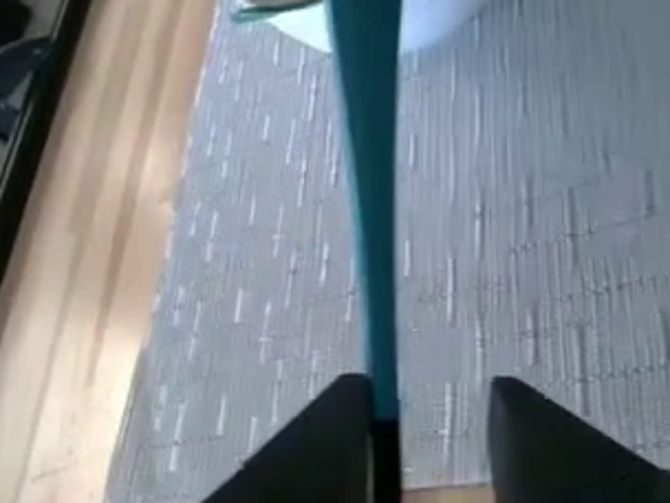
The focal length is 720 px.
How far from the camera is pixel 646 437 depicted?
0.708ft

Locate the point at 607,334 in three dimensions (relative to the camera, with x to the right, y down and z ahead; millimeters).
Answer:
(94, 28, 239)

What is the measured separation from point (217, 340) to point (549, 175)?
0.607ft

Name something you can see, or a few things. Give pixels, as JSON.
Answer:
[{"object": "thin teal utensil", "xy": [373, 175]}]

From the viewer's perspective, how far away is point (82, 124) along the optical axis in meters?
0.592

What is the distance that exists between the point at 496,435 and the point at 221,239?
321 mm

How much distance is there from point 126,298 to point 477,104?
24.1cm

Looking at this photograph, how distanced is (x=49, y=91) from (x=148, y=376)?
0.361 meters

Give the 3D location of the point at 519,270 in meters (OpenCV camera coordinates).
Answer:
(0.072, 0.007, 0.274)

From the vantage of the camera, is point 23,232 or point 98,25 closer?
point 23,232

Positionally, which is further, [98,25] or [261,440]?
[98,25]

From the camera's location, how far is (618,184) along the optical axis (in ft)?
0.865

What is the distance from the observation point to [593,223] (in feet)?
0.859

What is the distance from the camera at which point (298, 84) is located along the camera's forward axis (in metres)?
0.426

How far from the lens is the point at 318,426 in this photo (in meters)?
0.084

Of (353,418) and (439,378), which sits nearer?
(353,418)

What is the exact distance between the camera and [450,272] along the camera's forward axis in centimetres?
29.4

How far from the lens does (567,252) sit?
10.39 inches
